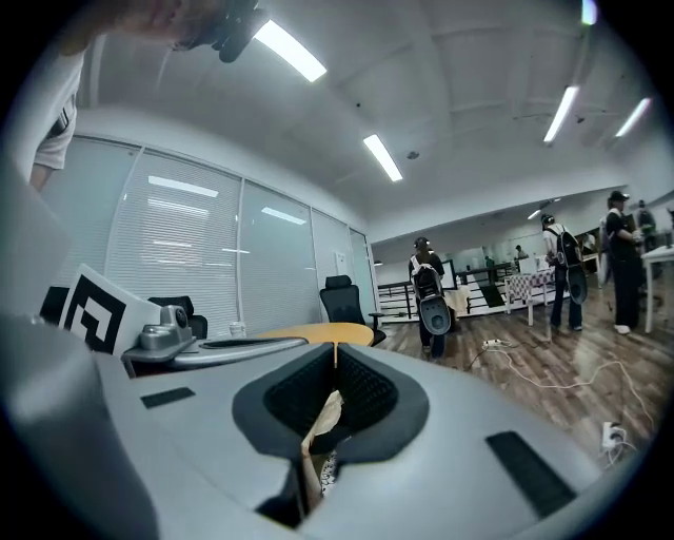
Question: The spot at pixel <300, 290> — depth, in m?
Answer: That's 1.906 metres.

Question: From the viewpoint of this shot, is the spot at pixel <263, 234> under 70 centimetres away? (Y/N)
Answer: N

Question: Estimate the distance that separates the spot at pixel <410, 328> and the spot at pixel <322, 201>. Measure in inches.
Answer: About 119.2 inches.

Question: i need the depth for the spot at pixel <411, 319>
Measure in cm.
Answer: Somewhere near 344.5 centimetres.

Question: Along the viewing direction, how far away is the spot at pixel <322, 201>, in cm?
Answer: 271.4 centimetres.

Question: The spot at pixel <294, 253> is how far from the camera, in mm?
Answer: The camera is 1939 millimetres from the spot at pixel <294, 253>.

